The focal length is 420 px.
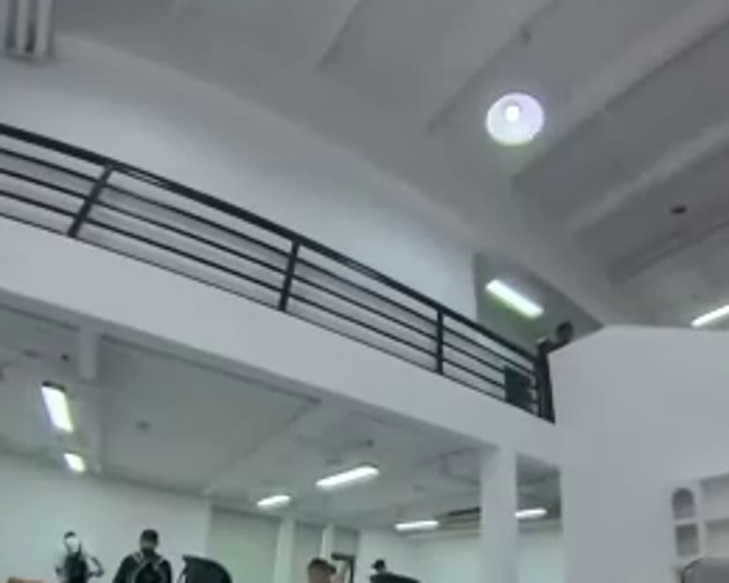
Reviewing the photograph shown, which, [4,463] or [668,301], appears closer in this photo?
[4,463]

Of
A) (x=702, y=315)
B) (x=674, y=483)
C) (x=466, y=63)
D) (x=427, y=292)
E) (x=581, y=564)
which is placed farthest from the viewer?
(x=702, y=315)

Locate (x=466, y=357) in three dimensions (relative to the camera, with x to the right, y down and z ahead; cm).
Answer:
(97.2, 59.6, 394.9)

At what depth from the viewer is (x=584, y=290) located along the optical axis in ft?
19.206

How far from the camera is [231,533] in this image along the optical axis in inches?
215.23

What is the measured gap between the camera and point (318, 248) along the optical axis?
3.464 meters

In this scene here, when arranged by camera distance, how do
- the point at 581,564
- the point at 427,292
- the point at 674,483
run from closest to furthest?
the point at 674,483 → the point at 581,564 → the point at 427,292

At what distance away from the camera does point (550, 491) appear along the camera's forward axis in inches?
192.50

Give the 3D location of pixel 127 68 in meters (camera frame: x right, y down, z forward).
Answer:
(-1.997, -2.062, 3.481)

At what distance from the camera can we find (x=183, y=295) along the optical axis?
248.6 centimetres

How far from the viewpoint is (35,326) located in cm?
271.8

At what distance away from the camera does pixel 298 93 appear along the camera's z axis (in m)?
4.259

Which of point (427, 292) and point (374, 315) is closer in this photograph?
point (374, 315)

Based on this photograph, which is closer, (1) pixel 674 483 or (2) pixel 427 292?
(1) pixel 674 483

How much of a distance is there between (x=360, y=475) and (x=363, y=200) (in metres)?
2.794

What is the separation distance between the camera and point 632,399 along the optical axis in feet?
11.130

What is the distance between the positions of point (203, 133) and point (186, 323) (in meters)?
2.035

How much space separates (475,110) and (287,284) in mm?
3436

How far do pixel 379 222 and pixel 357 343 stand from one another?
1664 millimetres

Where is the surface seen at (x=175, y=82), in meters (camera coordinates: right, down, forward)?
(-1.605, -1.910, 3.619)

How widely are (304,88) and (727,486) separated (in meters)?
5.040

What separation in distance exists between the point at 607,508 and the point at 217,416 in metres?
3.663

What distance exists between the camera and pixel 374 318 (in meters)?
3.601
